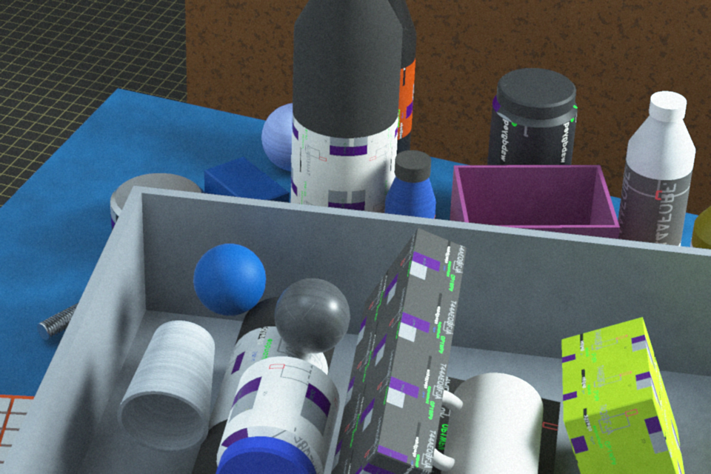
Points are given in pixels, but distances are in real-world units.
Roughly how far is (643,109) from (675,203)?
0.306 metres

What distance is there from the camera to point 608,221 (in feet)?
5.163

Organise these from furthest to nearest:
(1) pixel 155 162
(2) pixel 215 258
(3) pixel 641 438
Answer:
(1) pixel 155 162, (2) pixel 215 258, (3) pixel 641 438

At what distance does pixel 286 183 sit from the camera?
1.750 m

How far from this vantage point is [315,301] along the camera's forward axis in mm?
1380

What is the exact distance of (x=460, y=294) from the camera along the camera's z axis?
1513mm

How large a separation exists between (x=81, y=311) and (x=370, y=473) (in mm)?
293

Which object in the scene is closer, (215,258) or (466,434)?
(466,434)

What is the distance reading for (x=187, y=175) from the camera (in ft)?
5.761

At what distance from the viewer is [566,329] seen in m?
1.517

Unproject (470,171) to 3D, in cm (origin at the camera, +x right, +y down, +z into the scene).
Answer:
(10.0, -5.7, 161.6)

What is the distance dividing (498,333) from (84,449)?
1.154 ft

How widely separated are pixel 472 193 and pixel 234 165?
8.57 inches

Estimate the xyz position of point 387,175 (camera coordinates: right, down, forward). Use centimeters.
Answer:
(2.7, -5.2, 156.1)

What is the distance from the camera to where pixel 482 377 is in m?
1.323

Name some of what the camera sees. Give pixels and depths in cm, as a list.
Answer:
- cup [175,375]: 133.2 cm
- mug [492,427]: 128.0 cm

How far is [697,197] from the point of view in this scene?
1939 millimetres

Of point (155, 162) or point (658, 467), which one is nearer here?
point (658, 467)
